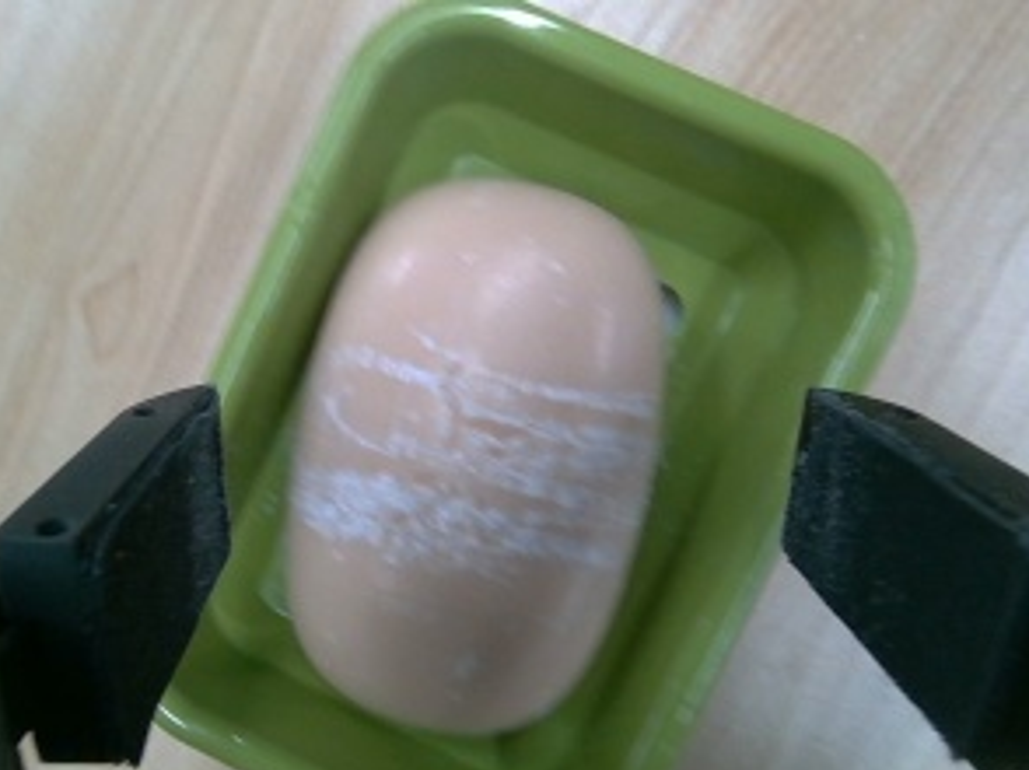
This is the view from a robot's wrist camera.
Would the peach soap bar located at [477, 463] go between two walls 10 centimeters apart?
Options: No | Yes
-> Yes
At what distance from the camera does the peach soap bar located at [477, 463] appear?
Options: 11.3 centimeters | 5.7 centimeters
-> 11.3 centimeters
